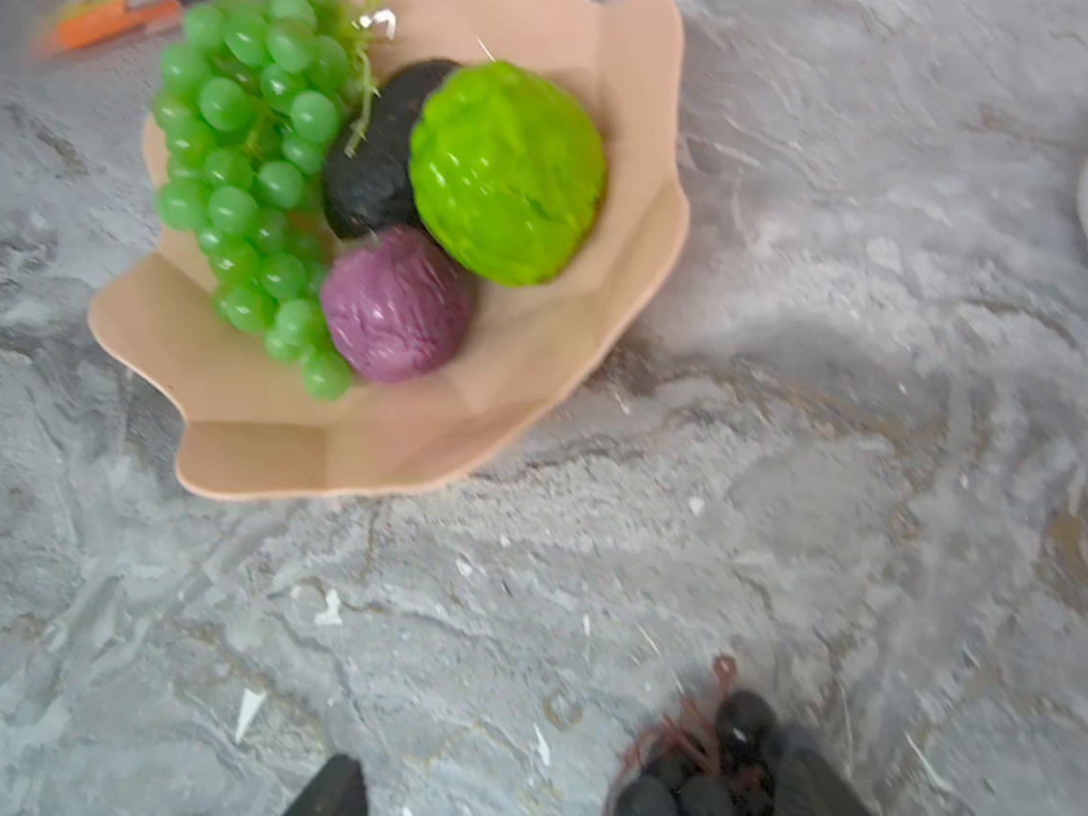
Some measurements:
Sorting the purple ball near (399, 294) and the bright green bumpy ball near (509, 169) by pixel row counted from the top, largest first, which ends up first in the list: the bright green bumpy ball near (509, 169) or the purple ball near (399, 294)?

The purple ball

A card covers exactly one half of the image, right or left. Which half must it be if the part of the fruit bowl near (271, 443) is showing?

Right

